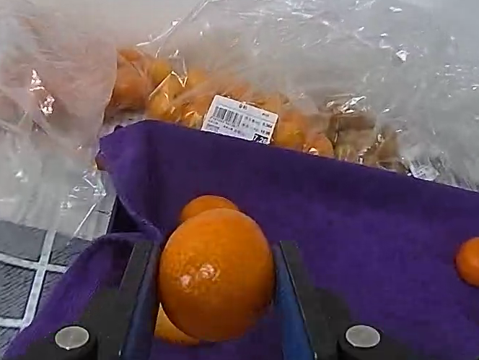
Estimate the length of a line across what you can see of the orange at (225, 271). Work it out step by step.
Physical size ≈ 2.9 cm
Edge pixels: (159, 269), (274, 273)
Size in the image = √((274 - 159)² + (273 - 269)²) = 115 px
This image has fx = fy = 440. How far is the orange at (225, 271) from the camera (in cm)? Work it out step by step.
Distance from the camera = focal length × physical size / size in the image = 440 × 2.9 / 115 = 11.1 cm
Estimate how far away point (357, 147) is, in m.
0.385
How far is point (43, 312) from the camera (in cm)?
17.4
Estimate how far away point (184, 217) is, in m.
0.263
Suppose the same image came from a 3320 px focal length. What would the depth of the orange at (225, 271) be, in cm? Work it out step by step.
Distance from the camera = focal length × physical size / size in the image = 3320 × 2.9 / 115 = 83.7 cm
